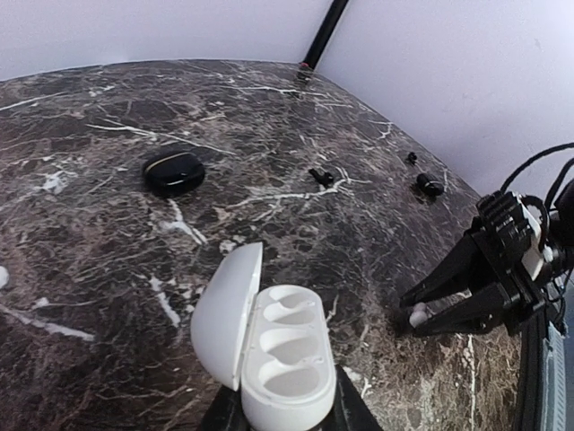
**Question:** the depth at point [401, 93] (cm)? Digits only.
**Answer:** 72.6

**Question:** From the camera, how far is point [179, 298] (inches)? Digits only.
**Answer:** 7.6

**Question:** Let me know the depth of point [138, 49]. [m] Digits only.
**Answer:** 0.440

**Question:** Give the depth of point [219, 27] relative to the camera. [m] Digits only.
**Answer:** 0.531

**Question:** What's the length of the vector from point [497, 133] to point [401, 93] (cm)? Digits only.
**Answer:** 27.2

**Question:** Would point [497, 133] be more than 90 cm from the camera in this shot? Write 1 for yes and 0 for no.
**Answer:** 0

